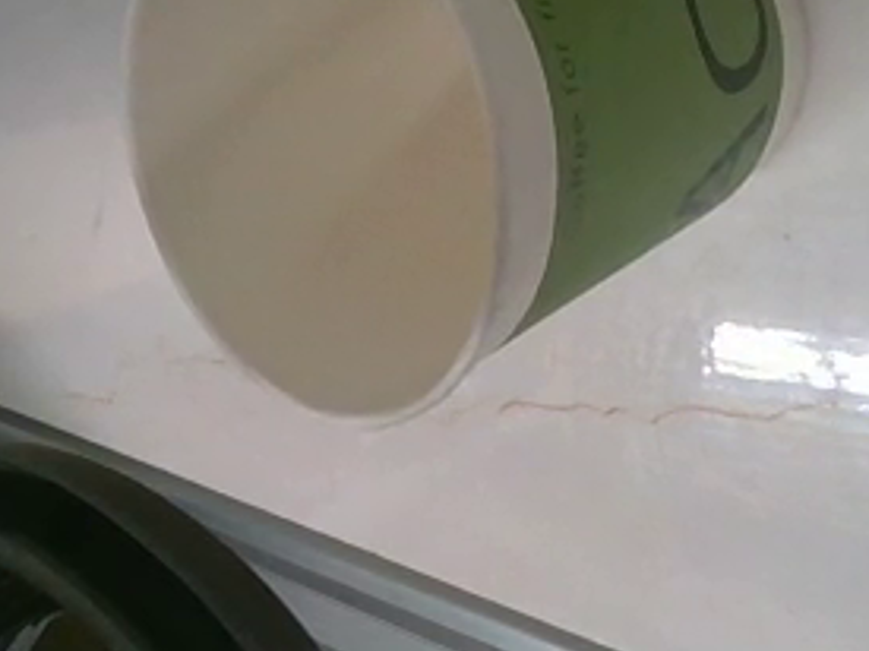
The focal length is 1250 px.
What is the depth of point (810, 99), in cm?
24.4
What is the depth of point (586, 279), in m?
0.201
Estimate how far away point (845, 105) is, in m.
0.239
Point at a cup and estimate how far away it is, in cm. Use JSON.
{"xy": [428, 99], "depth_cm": 26.1}
